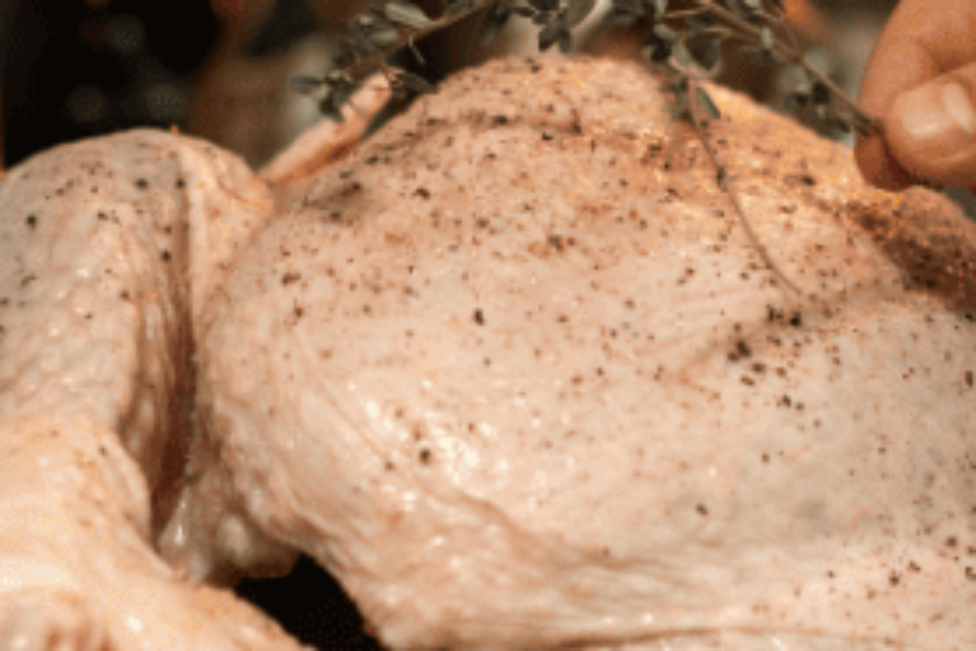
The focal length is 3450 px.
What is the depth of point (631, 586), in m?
0.655
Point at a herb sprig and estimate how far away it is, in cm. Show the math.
Position in the image: (582, 12)
Opposite edges: (358, 19), (876, 124)
Size in the image = sqrt((876 - 358)**2 + (124 - 19)**2) = 529 px
True size ~ 10.9 cm
Depth = focal length * true size / size in the image = 3450 * 10.9 / 529 = 71.1 cm
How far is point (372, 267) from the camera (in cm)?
67.3
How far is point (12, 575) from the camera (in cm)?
60.8
